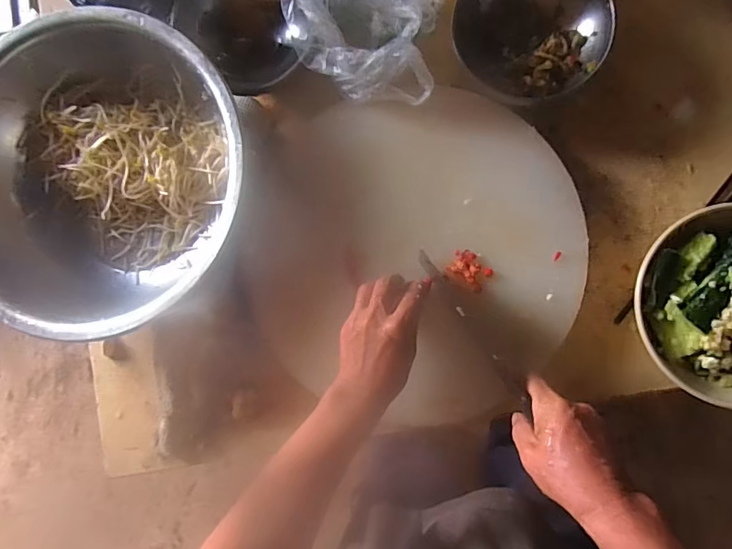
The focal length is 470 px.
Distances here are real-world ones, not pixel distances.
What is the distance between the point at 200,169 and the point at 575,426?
1.644 feet

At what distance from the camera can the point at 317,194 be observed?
56.0 cm

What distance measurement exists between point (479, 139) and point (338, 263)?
8.73 inches

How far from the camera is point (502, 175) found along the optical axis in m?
0.534

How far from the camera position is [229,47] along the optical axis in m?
0.565

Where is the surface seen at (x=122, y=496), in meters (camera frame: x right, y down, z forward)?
(-0.761, 0.696, 1.493)

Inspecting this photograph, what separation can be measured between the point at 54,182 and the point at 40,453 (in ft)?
4.360

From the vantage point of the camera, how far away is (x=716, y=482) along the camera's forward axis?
47.36 inches

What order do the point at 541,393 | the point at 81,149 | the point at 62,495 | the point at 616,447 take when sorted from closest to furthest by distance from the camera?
the point at 541,393 < the point at 81,149 < the point at 616,447 < the point at 62,495

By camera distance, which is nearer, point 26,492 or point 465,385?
point 465,385

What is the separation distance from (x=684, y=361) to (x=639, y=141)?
10.37 inches

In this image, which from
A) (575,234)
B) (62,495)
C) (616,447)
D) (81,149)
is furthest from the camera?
(62,495)

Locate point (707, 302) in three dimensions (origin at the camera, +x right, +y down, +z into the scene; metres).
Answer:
(0.331, 0.027, 0.439)

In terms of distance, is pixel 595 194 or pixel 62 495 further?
pixel 62 495

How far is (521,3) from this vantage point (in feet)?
1.808

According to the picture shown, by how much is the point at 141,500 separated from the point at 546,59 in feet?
5.387

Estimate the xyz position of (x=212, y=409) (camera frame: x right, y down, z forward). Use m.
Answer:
(-0.188, 0.166, 0.581)

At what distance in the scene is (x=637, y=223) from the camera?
21.50 inches

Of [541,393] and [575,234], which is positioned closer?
[541,393]

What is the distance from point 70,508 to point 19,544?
0.230 m

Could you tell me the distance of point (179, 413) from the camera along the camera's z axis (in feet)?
1.902

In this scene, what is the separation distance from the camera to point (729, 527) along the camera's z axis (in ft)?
3.920

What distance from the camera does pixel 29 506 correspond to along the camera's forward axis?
1.578 metres
